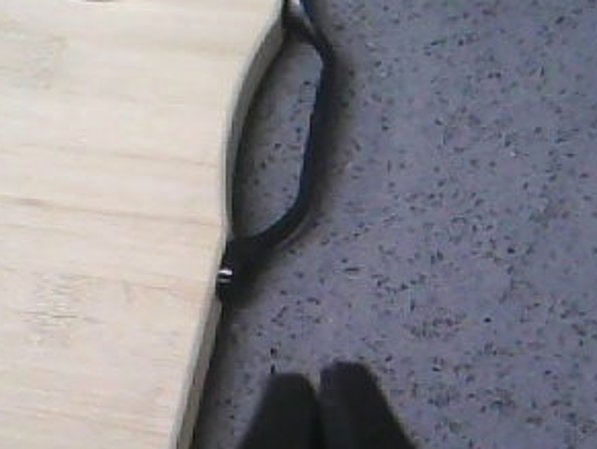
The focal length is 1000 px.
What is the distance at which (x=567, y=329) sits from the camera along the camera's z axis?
284 millimetres

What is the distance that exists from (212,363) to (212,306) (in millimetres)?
19

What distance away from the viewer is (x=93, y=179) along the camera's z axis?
0.980 ft

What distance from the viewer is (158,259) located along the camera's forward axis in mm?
285

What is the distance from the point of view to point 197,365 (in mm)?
273

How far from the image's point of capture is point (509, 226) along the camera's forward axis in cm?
30.0

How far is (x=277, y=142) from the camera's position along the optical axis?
1.049 ft

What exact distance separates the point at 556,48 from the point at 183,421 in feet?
0.56

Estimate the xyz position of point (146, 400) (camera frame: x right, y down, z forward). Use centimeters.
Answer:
(-4.0, 4.6, 26.7)

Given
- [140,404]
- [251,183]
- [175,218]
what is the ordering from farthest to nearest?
[251,183], [175,218], [140,404]

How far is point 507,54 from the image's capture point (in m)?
0.33

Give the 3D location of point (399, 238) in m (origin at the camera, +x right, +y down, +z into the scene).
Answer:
(0.030, 0.004, 0.301)

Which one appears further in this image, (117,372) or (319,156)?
(319,156)

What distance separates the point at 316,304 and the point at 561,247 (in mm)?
74

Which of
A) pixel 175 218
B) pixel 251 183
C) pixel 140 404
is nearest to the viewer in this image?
pixel 140 404

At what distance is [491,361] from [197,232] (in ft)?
0.30

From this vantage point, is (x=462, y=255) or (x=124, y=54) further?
(x=124, y=54)

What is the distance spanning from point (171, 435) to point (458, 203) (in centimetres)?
11.0

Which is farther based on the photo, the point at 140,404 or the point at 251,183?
the point at 251,183

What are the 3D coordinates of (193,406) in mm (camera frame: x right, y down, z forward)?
(-28, 49, 274)

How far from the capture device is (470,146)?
313mm

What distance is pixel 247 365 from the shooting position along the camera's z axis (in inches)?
11.34

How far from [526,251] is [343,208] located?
56 mm
